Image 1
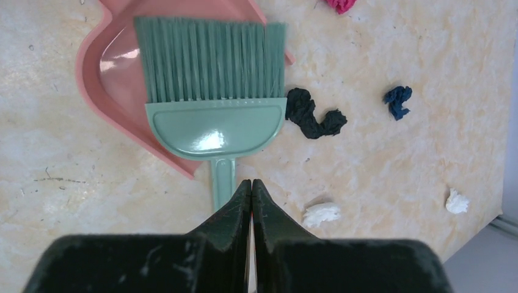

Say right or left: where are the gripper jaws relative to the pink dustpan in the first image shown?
right

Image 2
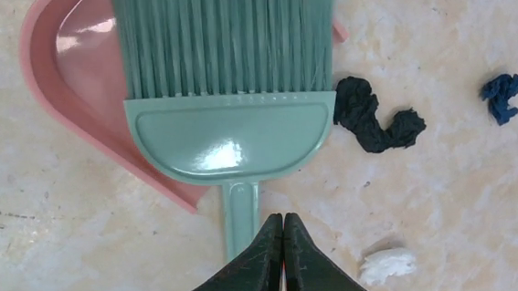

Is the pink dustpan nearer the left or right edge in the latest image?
left

